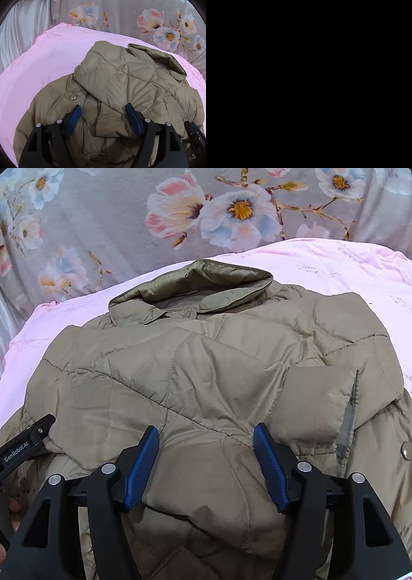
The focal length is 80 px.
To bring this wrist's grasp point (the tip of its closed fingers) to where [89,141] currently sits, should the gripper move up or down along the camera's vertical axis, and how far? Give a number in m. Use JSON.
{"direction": "down", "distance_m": 0.042}

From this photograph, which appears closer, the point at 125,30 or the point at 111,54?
the point at 111,54

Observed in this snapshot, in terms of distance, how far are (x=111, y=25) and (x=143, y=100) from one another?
0.55 metres

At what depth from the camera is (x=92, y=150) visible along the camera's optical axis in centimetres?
7.7

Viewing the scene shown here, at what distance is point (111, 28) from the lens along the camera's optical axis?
464 mm

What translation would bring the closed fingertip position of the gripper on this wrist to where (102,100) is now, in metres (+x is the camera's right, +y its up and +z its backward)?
(-0.001, 0.009, 0.011)

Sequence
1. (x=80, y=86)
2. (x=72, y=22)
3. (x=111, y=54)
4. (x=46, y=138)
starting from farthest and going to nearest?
(x=72, y=22) → (x=111, y=54) → (x=80, y=86) → (x=46, y=138)

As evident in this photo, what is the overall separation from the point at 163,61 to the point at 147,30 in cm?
30.9

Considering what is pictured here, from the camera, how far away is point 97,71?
14.5 cm

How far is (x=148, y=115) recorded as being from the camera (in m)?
0.10

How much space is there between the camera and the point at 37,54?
271 millimetres

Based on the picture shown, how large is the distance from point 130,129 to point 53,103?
0.388 ft

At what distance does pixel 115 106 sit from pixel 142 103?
46mm

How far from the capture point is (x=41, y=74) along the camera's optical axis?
18.3 cm

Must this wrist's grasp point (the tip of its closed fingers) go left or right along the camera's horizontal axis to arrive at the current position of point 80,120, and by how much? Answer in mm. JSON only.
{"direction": "left", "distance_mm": 33}

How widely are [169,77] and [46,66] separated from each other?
0.37m

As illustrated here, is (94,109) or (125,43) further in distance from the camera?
(125,43)

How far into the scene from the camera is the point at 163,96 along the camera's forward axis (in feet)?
0.38

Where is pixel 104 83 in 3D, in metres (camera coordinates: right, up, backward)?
(0.002, 0.001, -0.134)

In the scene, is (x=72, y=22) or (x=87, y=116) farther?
(x=72, y=22)

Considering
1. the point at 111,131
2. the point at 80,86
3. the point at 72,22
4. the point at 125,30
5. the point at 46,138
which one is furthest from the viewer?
the point at 72,22

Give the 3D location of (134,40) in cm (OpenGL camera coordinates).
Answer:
(18.2, 25.0, -39.2)

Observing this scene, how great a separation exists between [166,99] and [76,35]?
49.3cm

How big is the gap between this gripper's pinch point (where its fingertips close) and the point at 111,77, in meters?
0.05

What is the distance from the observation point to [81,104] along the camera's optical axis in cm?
12.0

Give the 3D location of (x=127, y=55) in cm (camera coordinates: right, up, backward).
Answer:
(6.3, 7.4, -19.1)

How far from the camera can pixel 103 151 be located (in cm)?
7.7
